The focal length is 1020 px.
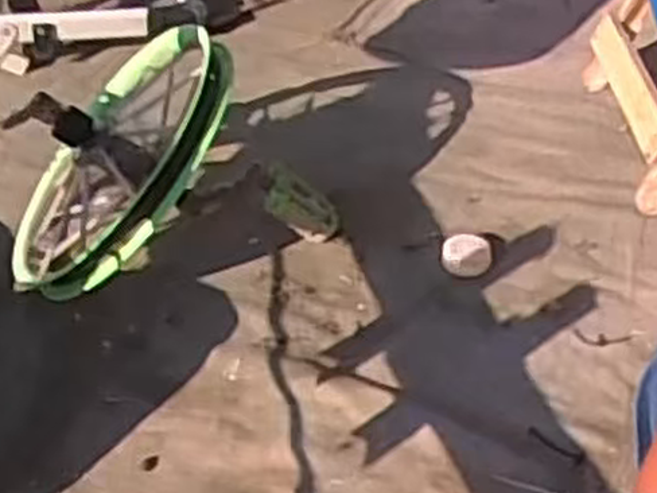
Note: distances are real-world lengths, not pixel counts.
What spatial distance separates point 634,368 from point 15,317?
60.2 centimetres

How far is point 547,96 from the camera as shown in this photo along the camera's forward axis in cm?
133.4

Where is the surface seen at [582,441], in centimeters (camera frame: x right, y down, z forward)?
(22.2, 17.1, 87.2)

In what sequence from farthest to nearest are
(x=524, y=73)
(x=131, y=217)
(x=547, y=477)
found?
(x=524, y=73) > (x=131, y=217) > (x=547, y=477)

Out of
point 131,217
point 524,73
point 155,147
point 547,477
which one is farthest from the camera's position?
point 524,73

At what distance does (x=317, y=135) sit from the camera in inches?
49.54

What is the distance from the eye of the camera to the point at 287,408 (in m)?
0.930

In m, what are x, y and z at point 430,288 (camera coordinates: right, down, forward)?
(0.106, 0.044, 1.048)

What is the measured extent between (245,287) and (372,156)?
26.8cm

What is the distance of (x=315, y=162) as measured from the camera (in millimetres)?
1196

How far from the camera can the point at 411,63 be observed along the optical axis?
141.1 cm

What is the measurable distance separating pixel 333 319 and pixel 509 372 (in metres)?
0.175

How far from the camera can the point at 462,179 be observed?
1.182 metres

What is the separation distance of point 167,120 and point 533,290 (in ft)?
1.328

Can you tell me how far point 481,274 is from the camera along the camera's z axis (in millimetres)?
1070

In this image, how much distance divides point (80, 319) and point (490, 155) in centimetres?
51.1

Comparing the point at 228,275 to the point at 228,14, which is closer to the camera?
the point at 228,275

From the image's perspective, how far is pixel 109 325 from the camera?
1.033 meters

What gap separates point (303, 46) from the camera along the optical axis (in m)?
1.450

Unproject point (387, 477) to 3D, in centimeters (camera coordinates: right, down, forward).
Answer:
(5.0, 19.4, 85.6)

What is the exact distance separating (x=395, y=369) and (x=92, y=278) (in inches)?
11.35

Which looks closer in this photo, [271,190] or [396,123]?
[271,190]

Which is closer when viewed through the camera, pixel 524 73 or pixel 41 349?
pixel 41 349
